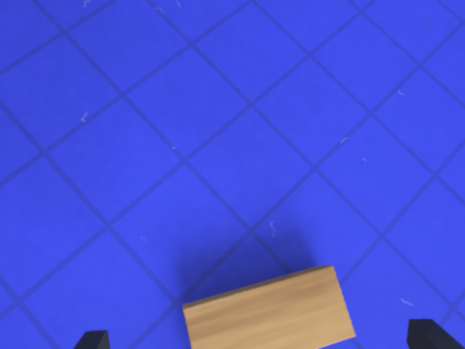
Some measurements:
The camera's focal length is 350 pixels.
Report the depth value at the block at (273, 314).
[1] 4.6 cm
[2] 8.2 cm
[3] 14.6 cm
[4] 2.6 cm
3
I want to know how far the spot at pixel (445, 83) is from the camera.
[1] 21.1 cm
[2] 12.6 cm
1
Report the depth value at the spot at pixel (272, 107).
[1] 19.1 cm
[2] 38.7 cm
1
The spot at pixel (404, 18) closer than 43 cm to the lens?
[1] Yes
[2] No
1
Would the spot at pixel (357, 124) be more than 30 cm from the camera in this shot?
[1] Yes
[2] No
2
